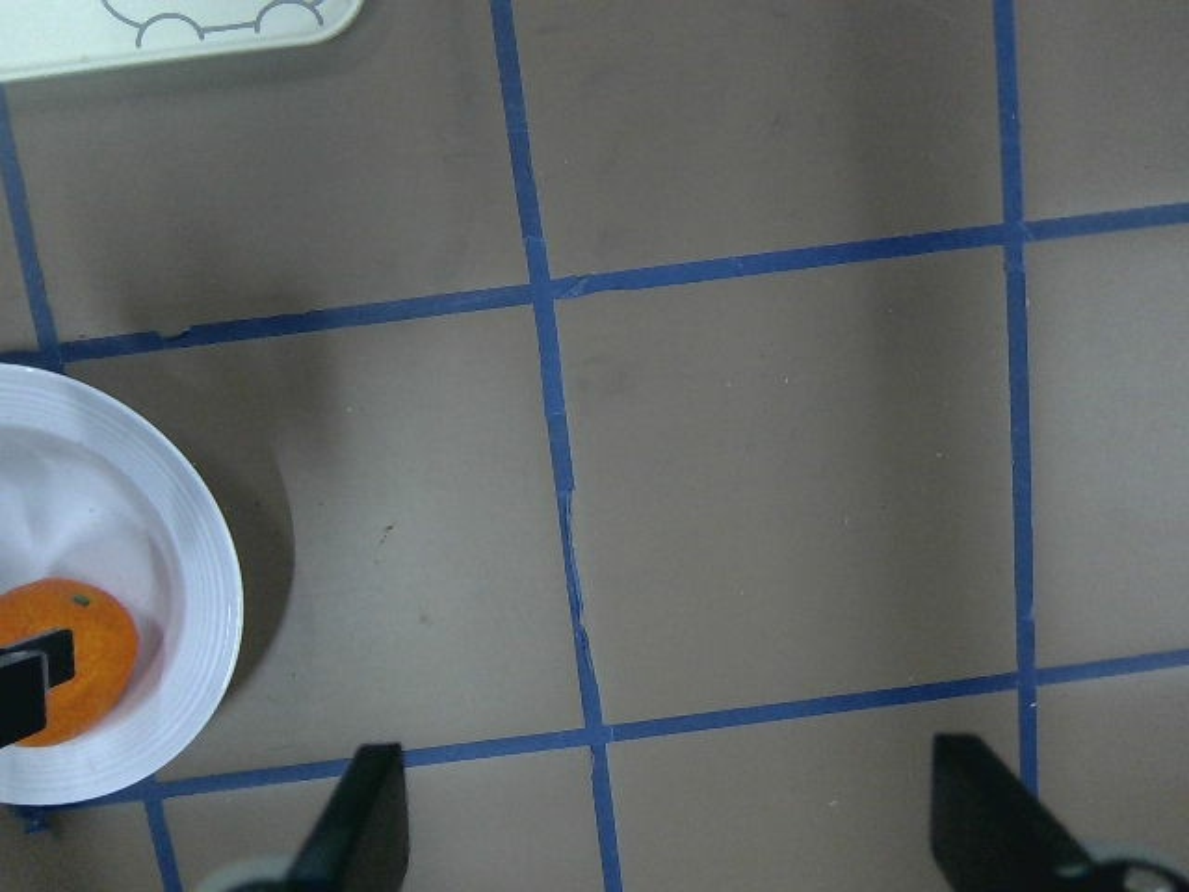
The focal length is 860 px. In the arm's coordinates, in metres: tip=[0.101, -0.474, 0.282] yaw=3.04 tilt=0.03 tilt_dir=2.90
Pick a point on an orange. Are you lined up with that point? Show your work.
Orange: pixel (43, 604)
Where the gripper would land: (608, 493)
Error right in the image: about -0.265 m
Error up in the image: about -0.038 m
Image right, in the arm's axes = (cos(yaw), sin(yaw)) = (cos(3.04), sin(3.04)) = (-0.995, 0.101)
Image up, in the arm's axes = (-sin(yaw), cos(yaw)) = (-0.101, -0.995)
Move = error right * image right + error up * image up = -0.265 * (-0.995, 0.101) + (-0.038) * (-0.101, -0.995) = (0.268, 0.011) m
Target = tip + move = (0.101, -0.474) + (0.268, 0.011) = (0.369, -0.463) m
Distance to move = sqrt(0.268^2 + 0.011^2) = 0.268 m
Lined up (within 0.02 m)? 0.268 >= 0.02, so no
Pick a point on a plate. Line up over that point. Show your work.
Plate: pixel (104, 506)
Where the gripper would land: (608, 493)
Error right in the image: about -0.255 m
Error up in the image: about 0.000 m
Image right, in the arm's axes = (cos(yaw), sin(yaw)) = (cos(3.04), sin(3.04)) = (-0.995, 0.101)
Image up, in the arm's axes = (-sin(yaw), cos(yaw)) = (-0.101, -0.995)
Move = error right * image right + error up * image up = -0.255 * (-0.995, 0.101) + 0.000 * (-0.101, -0.995) = (0.254, -0.026) m
Target = tip + move = (0.101, -0.474) + (0.254, -0.026) = (0.355, -0.500) m
Distance to move = sqrt(0.254^2 + (-0.026)^2) = 0.255 m
Lined up before moving (within 0.02 m)? 0.255 >= 0.02, so no
